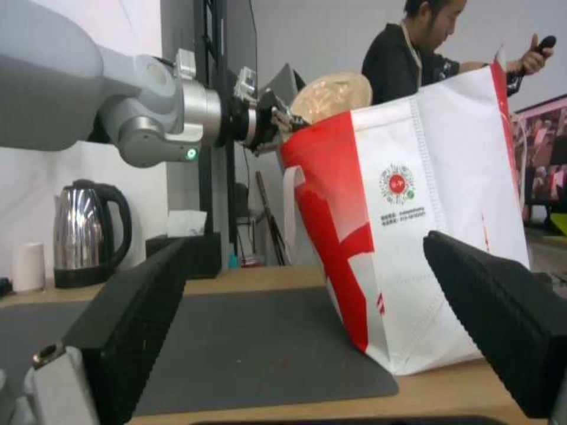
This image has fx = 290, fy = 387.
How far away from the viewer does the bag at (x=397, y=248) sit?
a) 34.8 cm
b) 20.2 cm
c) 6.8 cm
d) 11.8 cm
a
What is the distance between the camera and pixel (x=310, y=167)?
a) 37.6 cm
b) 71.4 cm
a
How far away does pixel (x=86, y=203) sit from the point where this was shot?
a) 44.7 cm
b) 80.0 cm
b
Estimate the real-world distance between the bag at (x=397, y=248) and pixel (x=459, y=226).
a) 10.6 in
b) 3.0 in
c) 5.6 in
b
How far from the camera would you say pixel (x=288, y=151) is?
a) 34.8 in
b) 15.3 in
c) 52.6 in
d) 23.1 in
b
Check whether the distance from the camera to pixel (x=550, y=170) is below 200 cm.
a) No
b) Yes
b
